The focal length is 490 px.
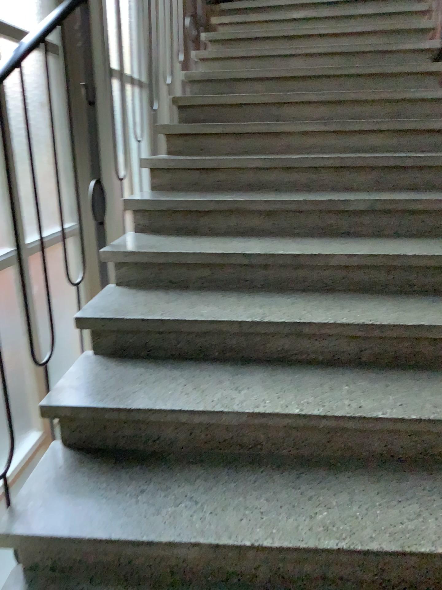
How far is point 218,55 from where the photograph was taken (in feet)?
11.5

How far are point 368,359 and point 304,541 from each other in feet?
2.22

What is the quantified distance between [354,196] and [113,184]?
3.71 ft

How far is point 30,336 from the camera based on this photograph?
1.62 meters

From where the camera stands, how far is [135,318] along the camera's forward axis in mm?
1660

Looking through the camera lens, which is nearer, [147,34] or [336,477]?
[336,477]

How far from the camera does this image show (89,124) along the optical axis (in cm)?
241

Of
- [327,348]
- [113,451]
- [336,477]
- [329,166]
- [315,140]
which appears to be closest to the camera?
[336,477]

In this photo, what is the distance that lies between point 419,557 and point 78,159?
2.28 m

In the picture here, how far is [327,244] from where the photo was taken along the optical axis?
6.44 ft

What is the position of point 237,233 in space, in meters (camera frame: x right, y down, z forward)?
(0.07, -0.24, 2.13)

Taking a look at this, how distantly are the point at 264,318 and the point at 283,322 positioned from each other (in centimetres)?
7

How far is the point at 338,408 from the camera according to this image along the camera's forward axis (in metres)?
1.39

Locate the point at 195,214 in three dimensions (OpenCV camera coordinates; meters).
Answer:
(-0.11, -0.33, 2.16)

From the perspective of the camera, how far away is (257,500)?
1.26 meters

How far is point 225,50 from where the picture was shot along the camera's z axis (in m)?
3.54

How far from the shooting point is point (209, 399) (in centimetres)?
144

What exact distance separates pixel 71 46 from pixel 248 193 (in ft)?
3.98

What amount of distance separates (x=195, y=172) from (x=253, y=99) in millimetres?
934

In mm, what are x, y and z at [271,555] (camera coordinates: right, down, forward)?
(123, 637, 1168)

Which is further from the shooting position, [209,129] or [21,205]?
[209,129]

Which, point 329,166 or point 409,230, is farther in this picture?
point 329,166

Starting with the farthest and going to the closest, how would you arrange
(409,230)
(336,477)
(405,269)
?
(409,230) → (405,269) → (336,477)
